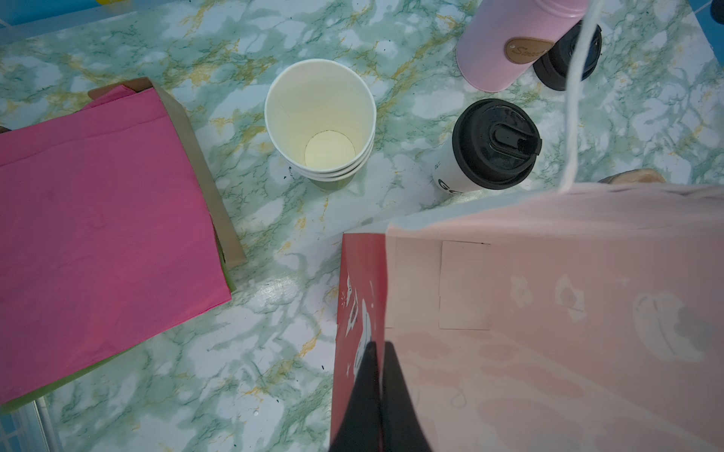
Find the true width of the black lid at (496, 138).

0.081 metres

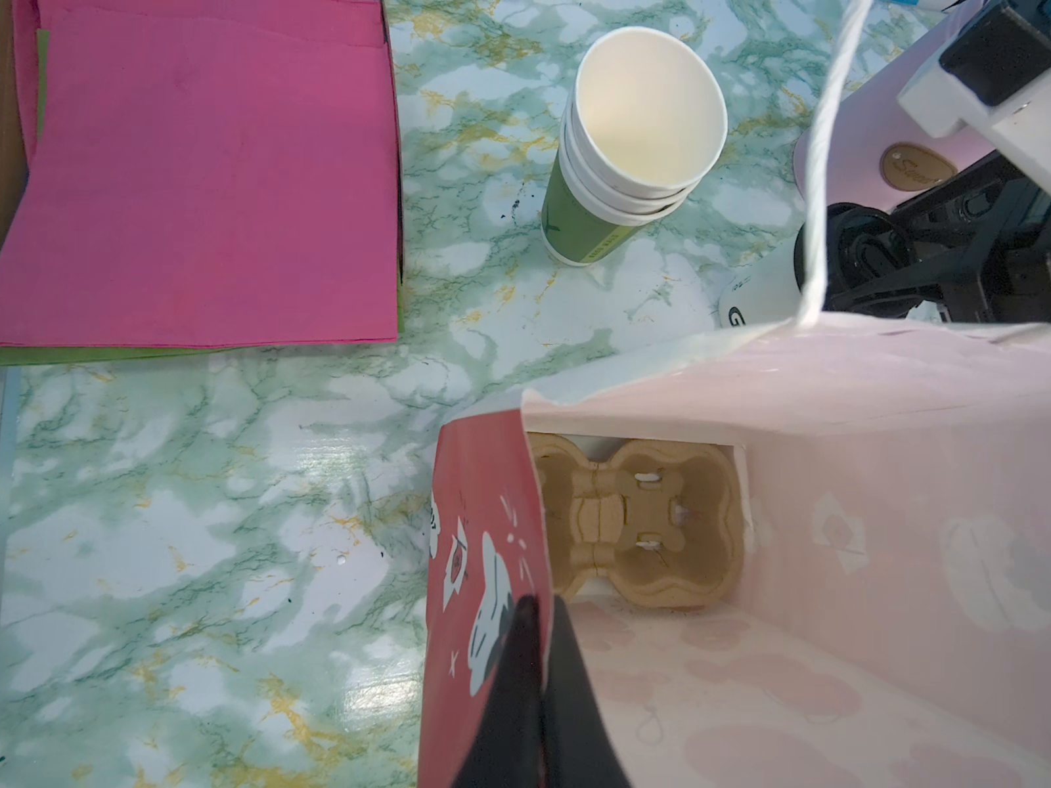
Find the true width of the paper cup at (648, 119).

0.088 metres

